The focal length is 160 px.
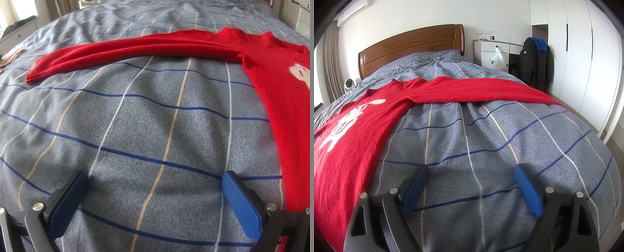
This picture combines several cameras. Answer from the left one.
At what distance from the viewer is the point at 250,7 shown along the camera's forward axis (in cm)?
83.8

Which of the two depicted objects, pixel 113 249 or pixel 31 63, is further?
pixel 31 63

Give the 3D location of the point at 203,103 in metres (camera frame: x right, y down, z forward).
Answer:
(0.041, -0.019, 0.131)

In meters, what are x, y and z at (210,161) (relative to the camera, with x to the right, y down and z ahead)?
(0.036, 0.023, 0.099)

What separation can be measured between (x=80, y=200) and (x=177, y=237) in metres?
0.062

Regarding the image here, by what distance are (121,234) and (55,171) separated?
0.066 metres

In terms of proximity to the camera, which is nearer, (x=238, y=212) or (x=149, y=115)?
(x=238, y=212)

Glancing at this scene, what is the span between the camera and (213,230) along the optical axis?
0.242 ft

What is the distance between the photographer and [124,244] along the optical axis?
0.239 feet

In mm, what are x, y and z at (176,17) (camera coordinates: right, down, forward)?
(60, -294, 359)

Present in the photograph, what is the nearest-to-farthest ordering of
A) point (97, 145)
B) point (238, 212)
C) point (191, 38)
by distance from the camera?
point (238, 212)
point (97, 145)
point (191, 38)

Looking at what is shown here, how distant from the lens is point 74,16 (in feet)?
1.745

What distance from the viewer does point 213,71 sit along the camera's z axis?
168 millimetres

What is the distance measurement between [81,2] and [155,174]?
2244mm

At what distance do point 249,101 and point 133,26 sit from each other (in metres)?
0.288

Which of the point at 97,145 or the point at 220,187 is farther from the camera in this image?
the point at 97,145

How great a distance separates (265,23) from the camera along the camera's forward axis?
1.496ft

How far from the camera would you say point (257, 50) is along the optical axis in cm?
21.8

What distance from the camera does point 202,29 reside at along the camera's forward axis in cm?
29.1

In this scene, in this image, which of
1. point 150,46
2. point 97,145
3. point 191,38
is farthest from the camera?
point 191,38

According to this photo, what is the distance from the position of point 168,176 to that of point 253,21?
0.685 meters

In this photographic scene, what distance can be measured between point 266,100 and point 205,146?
0.089m

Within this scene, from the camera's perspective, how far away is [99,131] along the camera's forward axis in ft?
0.396
